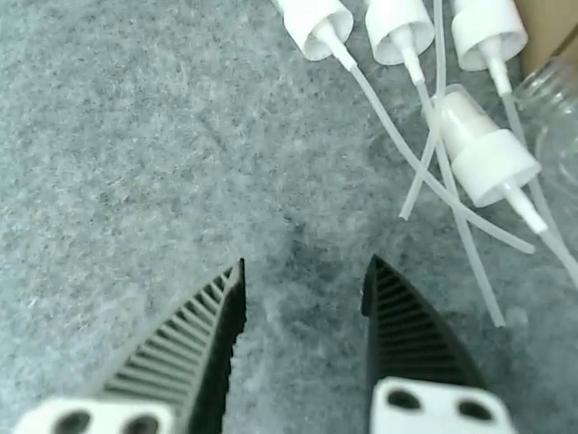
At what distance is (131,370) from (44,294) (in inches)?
4.04

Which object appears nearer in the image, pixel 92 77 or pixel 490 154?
pixel 490 154

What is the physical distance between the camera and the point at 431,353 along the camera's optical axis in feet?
0.292

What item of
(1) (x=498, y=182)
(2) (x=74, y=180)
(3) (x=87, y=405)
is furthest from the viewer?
(2) (x=74, y=180)

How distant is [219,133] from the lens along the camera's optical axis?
0.165 m

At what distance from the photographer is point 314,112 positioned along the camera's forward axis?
6.37 inches

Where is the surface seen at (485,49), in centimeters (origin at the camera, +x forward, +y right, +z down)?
(14.7, 7.0, -6.1)

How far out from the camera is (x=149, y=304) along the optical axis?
0.158 meters

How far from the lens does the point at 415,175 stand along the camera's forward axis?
152 millimetres

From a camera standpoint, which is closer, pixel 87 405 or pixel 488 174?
pixel 87 405

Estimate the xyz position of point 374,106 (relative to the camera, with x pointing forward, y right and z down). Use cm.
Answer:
(15.9, 3.3, -4.5)

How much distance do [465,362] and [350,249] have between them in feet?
0.226

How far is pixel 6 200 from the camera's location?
0.567 feet

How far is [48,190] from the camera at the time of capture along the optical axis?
171 millimetres

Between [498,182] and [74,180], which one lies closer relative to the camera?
[498,182]

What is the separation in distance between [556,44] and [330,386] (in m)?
0.141

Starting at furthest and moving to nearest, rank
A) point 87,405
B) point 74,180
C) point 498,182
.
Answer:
point 74,180 > point 498,182 > point 87,405

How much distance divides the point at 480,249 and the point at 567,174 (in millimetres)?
38

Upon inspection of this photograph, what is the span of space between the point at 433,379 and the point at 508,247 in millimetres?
81

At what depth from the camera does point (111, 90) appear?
0.573 ft

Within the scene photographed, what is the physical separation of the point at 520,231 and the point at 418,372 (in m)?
0.085

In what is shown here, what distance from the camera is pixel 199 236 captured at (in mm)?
160

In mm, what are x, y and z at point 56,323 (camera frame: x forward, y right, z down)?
(162, -92, 40)
